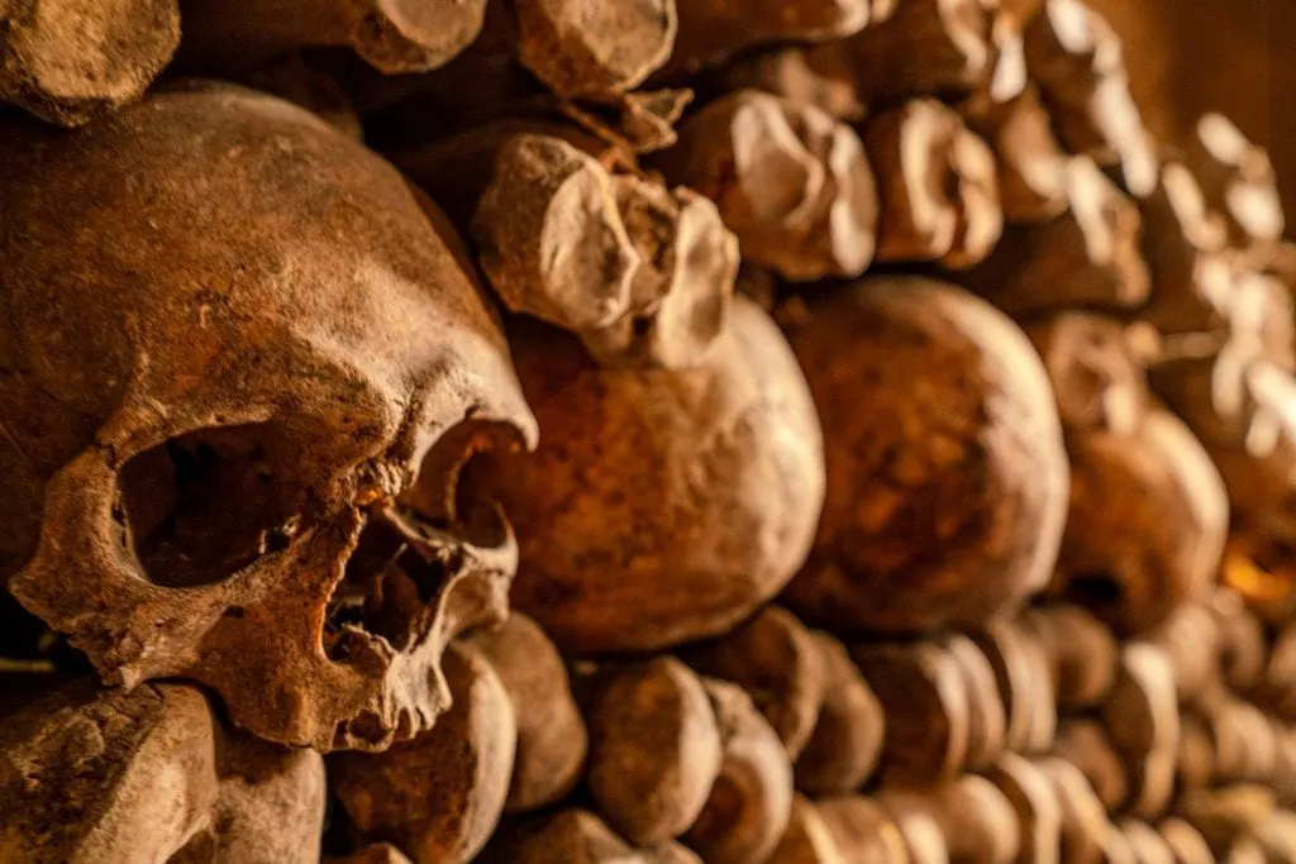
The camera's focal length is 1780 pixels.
**Question:** Report the depth value at the human skull seen at column 1128, row 481. Reply in plain English.
**Answer:** Close to 83 centimeters.

